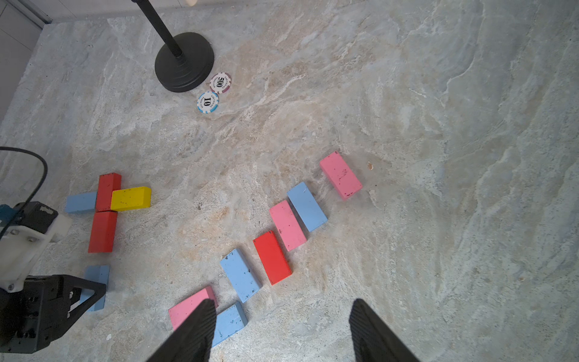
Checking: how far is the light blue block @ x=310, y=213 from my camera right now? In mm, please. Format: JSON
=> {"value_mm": 272}
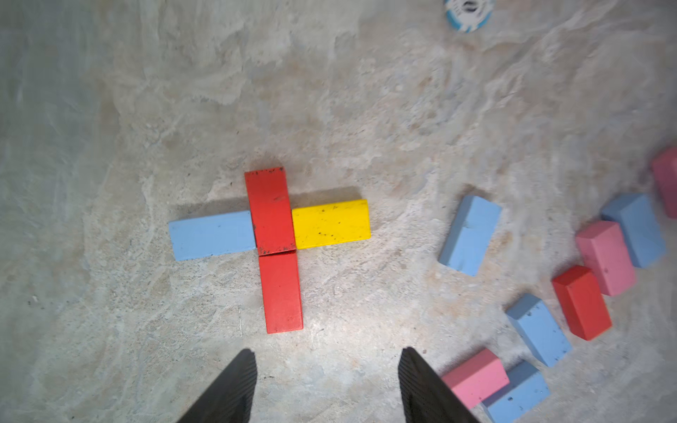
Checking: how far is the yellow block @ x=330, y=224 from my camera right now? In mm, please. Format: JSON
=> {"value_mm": 182}
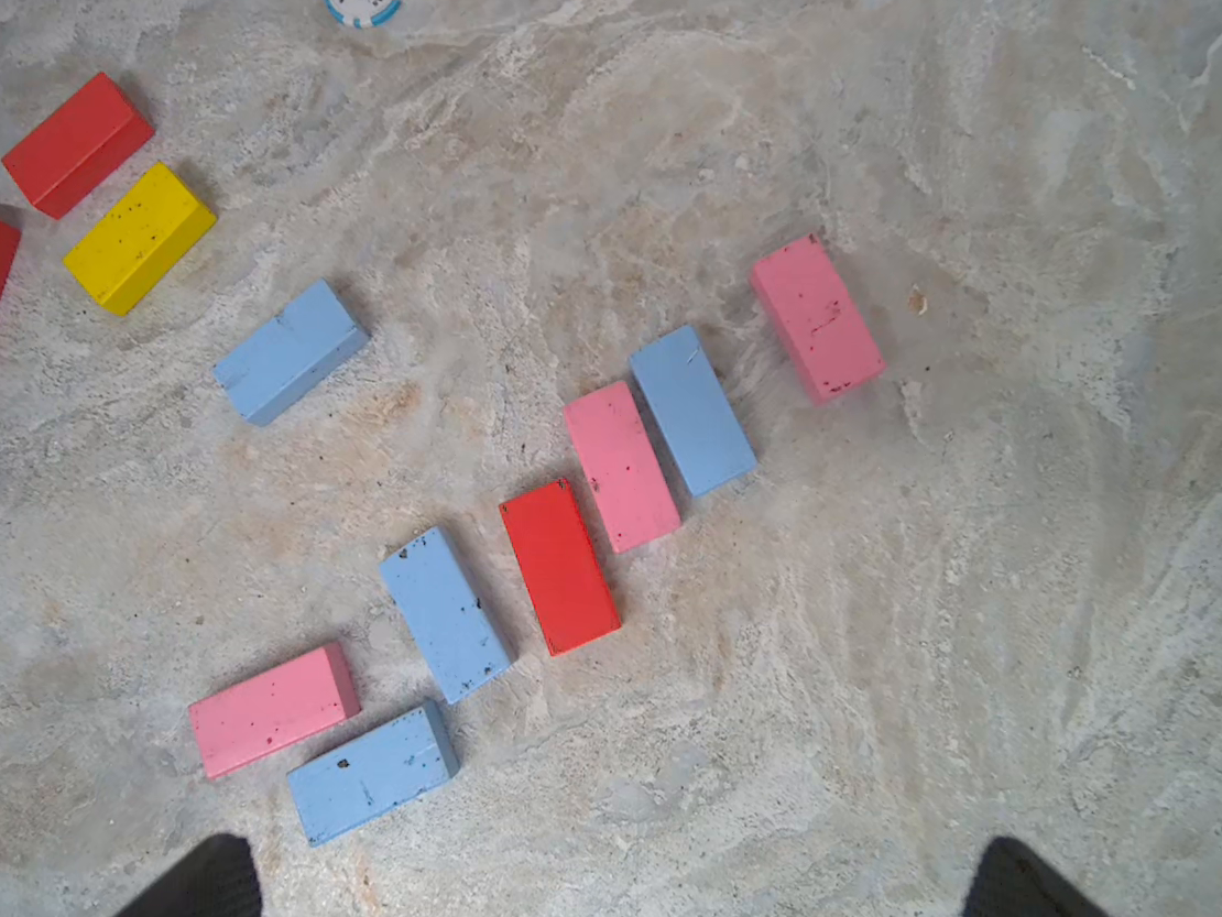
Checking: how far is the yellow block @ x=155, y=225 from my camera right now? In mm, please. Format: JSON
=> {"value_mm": 329}
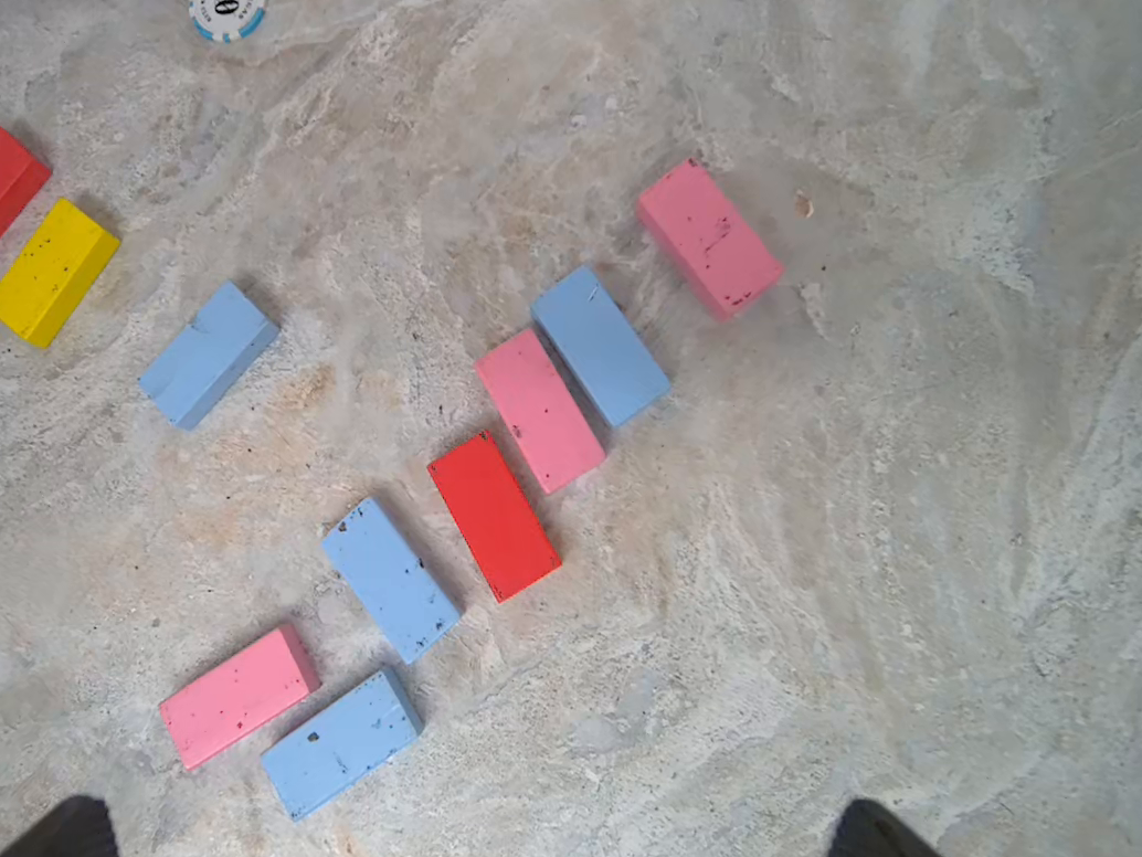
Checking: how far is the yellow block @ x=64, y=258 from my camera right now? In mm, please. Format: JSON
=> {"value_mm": 348}
